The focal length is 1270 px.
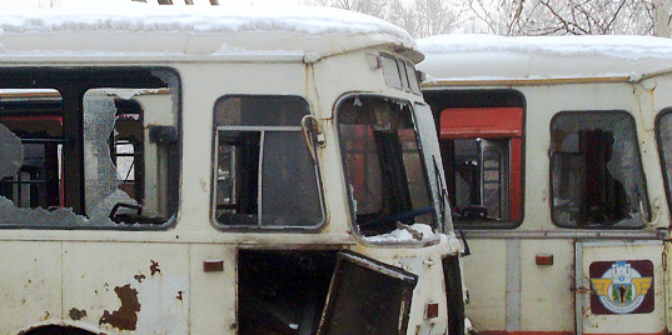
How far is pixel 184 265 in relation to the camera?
23.8 feet

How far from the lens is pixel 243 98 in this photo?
7.40 m

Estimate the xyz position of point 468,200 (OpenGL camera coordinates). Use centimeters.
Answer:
(98, -25, -952)

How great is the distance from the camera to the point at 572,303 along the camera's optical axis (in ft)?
29.9

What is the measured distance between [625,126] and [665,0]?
10818mm

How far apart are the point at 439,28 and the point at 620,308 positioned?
5064cm

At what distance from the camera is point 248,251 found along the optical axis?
7.30m

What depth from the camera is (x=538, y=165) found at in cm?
933

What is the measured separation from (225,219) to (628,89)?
11.2 ft

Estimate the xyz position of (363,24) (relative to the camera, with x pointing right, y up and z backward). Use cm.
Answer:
(16, 85, -763)

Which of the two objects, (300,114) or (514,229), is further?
(514,229)

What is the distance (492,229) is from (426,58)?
1.42m

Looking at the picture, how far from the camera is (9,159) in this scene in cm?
764

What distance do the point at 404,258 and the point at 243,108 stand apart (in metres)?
1.28

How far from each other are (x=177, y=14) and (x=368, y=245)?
1822mm

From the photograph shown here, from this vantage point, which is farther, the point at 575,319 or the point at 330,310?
the point at 575,319

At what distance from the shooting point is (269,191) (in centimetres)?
732

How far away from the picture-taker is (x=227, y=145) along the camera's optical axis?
740 cm

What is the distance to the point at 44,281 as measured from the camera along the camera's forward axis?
7.28 metres

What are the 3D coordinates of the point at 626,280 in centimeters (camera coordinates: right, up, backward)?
(201, -79, -899)

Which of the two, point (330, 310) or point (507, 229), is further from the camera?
point (507, 229)
